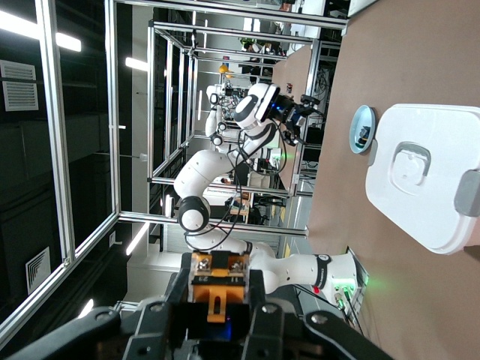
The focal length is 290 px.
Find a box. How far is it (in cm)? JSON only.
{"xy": [427, 172], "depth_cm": 51.2}
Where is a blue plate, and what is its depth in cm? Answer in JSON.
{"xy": [362, 130], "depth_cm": 108.7}
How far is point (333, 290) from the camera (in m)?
1.035
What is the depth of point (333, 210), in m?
1.382
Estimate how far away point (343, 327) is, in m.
0.104
